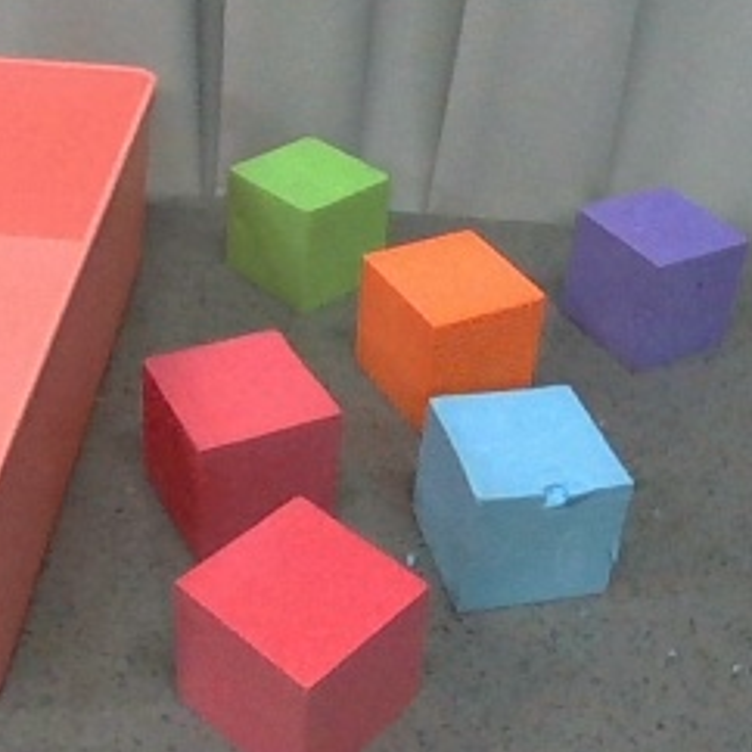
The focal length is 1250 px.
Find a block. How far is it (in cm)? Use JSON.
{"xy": [299, 626], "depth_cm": 38.0}
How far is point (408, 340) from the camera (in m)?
0.542
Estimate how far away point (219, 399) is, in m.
0.469
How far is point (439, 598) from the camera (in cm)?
47.3
